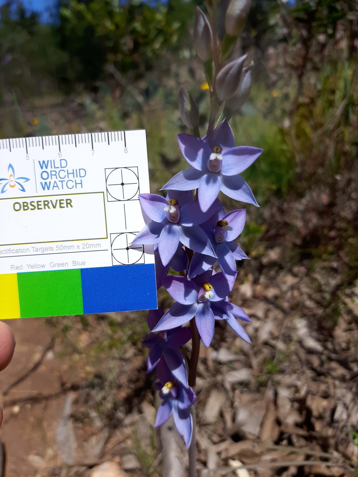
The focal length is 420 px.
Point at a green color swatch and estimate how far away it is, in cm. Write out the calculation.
Position in the image: (50, 293)
Opposite edges: (18, 294), (81, 292)
Span in the image = sqrt((81 - 18)**2 + (294 - 292)**2) = 63 px
True span ~ 2.1 cm
Depth = focal length * true span / span in the image = 420 * 2.1 / 63 = 14.0 cm
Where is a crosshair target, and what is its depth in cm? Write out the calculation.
Position in the image: (126, 249)
Opposite edges: (117, 235), (135, 263)
Span in the image = sqrt((135 - 117)**2 + (263 - 235)**2) = 33 px
True span ~ 1.1 cm
Depth = focal length * true span / span in the image = 420 * 1.1 / 33 = 14.0 cm
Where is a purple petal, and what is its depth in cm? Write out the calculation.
Position in the image: (183, 423)
Opposite edges: (176, 401), (189, 446)
Span in the image = sqrt((189 - 176)**2 + (446 - 401)**2) = 47 px
True span ~ 1.5 cm
Depth = focal length * true span / span in the image = 420 * 1.5 / 47 = 13.4 cm
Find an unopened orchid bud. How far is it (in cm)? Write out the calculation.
Position in the image: (203, 36)
Opposite edges: (198, 6), (205, 61)
Span in the image = sqrt((205 - 198)**2 + (61 - 6)**2) = 55 px
True span ~ 1.5 cm
Depth = focal length * true span / span in the image = 420 * 1.5 / 55 = 11.5 cm
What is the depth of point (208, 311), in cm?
12.0
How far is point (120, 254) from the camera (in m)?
0.137
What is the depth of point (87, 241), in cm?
13.7
